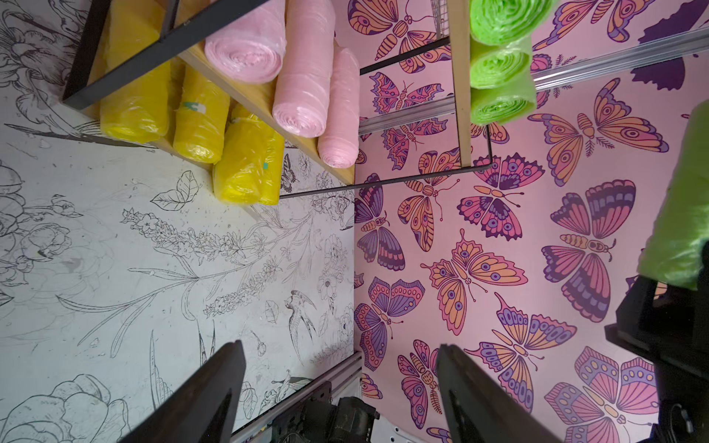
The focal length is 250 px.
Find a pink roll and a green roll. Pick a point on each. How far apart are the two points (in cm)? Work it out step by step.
Pink roll: pixel (245, 50), depth ≈ 17.6 cm
Green roll: pixel (503, 103), depth ≈ 24.8 cm
Offset in the image plane ≈ 23.0 cm
Depth offset = 24.8 − 17.6 = 7.2 cm
Distance = √(offset in the image plane² + depth offset²) = √(23.0² + 7.2²) = 24.1 cm
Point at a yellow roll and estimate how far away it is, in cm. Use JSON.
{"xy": [203, 111], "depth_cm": 30.9}
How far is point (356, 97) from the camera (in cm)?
32.3
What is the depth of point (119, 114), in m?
0.233
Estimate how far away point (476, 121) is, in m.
0.261
